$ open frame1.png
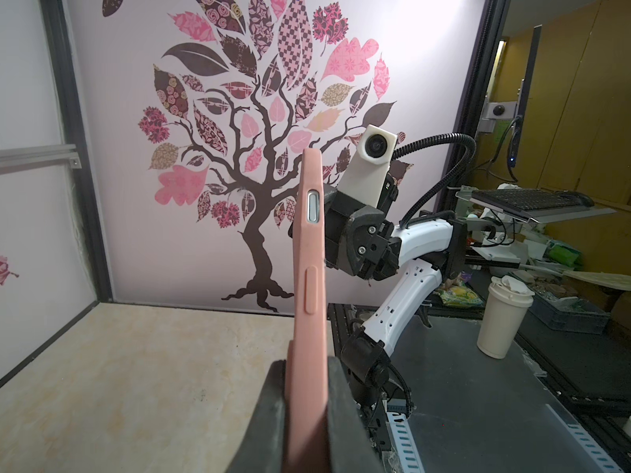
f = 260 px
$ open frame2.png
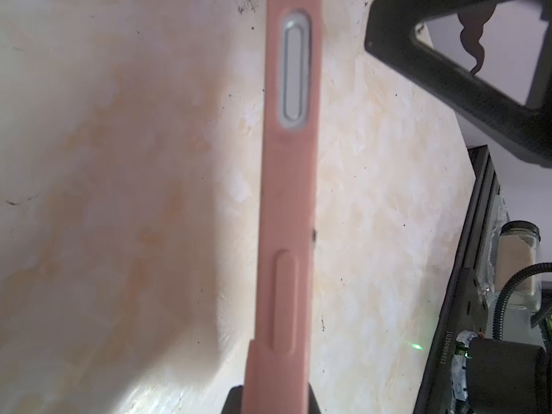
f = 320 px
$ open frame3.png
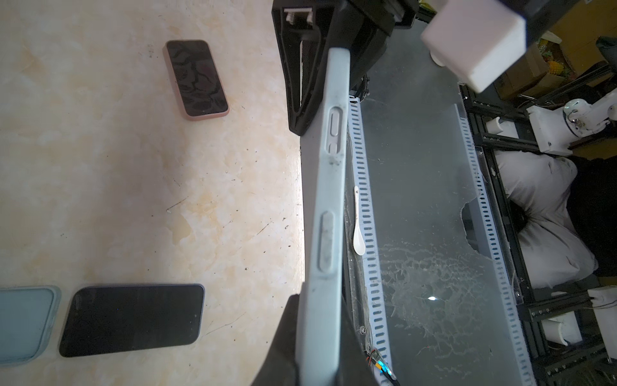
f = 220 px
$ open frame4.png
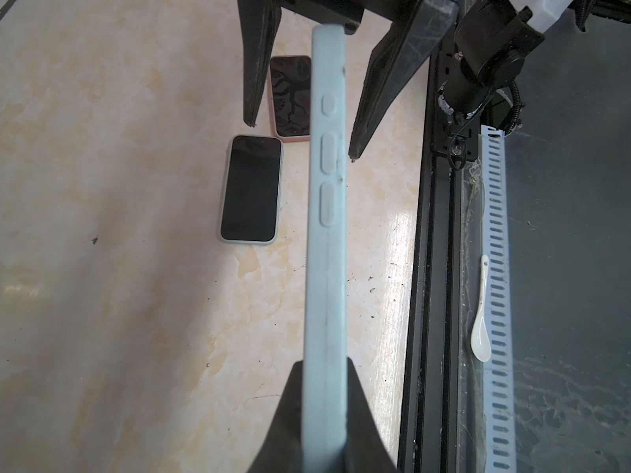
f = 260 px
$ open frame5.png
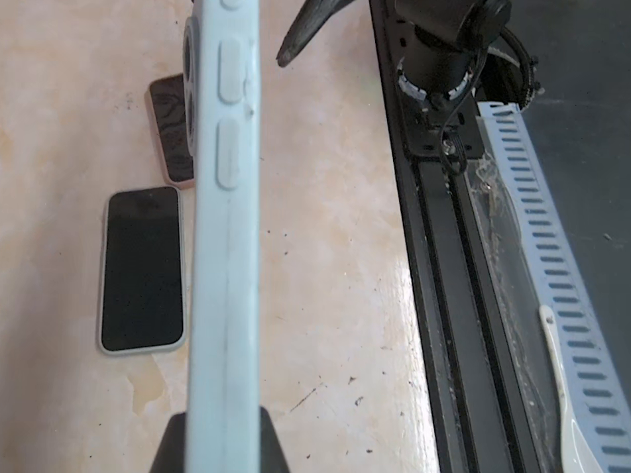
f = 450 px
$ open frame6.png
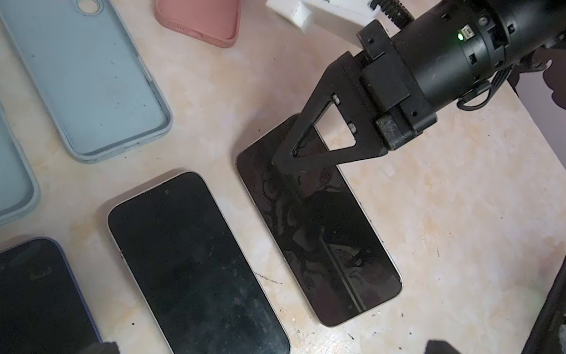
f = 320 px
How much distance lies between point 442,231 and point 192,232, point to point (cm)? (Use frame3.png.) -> 50.8
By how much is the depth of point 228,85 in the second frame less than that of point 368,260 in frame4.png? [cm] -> 19.4
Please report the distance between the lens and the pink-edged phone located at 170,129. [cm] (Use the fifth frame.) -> 45.1
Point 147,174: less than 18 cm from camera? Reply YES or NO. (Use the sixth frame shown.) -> NO.
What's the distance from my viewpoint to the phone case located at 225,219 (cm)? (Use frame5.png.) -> 6.7
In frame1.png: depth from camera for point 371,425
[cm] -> 52.6
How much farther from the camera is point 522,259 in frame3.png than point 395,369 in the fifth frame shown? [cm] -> 18.6
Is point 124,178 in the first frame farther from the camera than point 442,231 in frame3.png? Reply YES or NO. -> YES.
